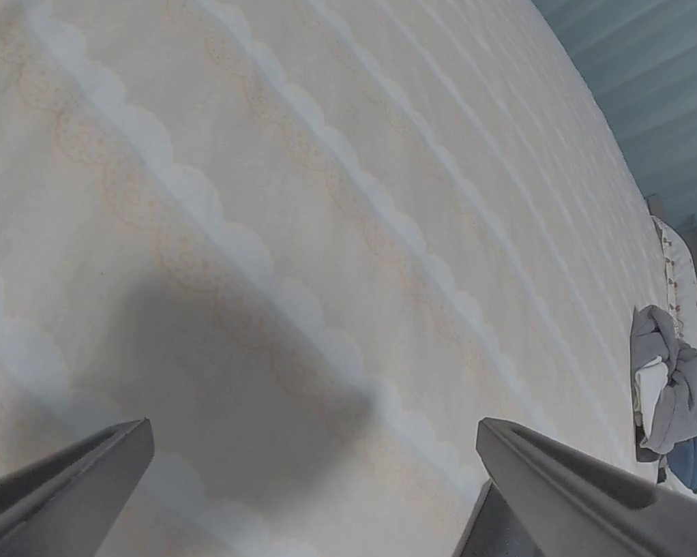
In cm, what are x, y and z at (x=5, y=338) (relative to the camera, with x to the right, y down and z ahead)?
(-9.8, 1.9, 7.3)

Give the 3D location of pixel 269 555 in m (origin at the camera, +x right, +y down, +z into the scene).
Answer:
(-0.027, 0.102, 0.108)

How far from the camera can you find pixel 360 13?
21.0cm

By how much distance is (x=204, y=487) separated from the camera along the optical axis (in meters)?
0.101

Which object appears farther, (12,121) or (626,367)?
(626,367)

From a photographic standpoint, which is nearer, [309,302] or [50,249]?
[50,249]

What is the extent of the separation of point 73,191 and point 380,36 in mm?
222

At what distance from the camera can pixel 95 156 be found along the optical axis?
0.098m

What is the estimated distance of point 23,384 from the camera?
7.4cm

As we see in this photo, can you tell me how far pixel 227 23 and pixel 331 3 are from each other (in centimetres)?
9.3

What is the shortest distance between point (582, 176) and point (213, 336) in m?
0.554

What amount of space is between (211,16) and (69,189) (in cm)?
11.2

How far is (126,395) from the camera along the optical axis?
9.3 cm

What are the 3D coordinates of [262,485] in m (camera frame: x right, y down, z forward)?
(-0.029, 0.074, 0.114)

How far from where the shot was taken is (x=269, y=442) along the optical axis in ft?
0.390

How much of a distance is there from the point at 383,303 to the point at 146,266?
10.3cm

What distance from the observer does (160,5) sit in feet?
0.395

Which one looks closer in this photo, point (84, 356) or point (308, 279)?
point (84, 356)

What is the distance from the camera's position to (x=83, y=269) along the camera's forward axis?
0.091m

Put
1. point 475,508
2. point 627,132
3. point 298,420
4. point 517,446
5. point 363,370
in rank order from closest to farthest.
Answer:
point 517,446
point 298,420
point 363,370
point 475,508
point 627,132

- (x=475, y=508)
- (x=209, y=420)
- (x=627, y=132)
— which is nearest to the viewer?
(x=209, y=420)

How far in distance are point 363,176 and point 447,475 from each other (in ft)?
0.528

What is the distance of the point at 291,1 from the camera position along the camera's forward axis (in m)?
0.172
